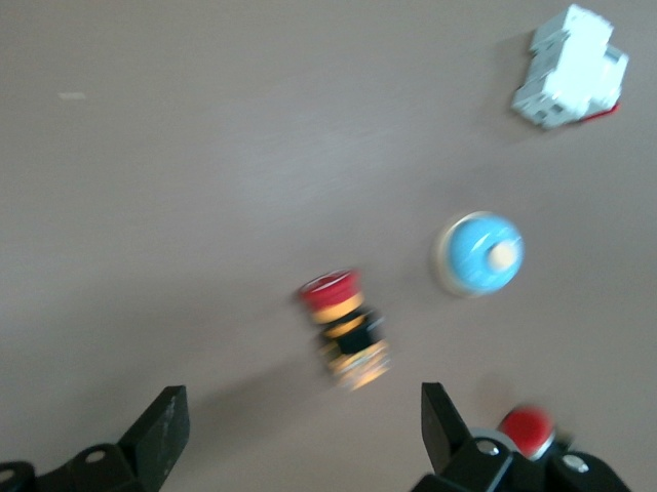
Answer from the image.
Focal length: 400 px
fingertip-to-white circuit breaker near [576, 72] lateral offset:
203 mm to the right
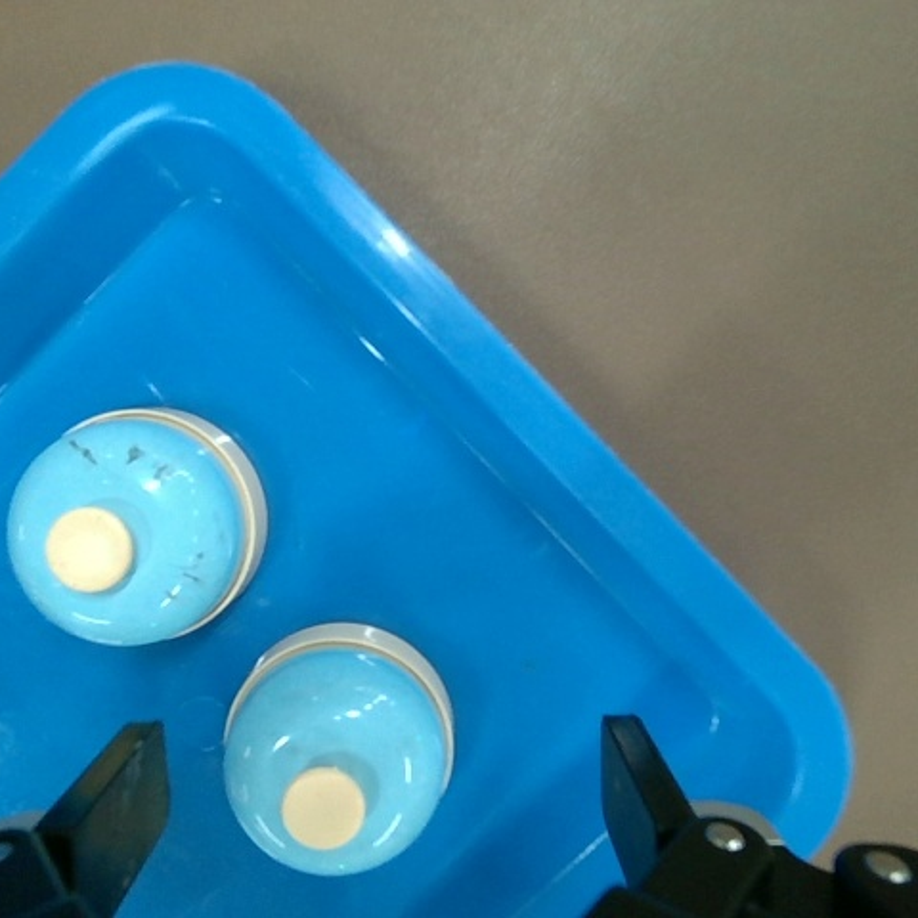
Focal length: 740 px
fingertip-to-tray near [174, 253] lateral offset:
62 mm to the left
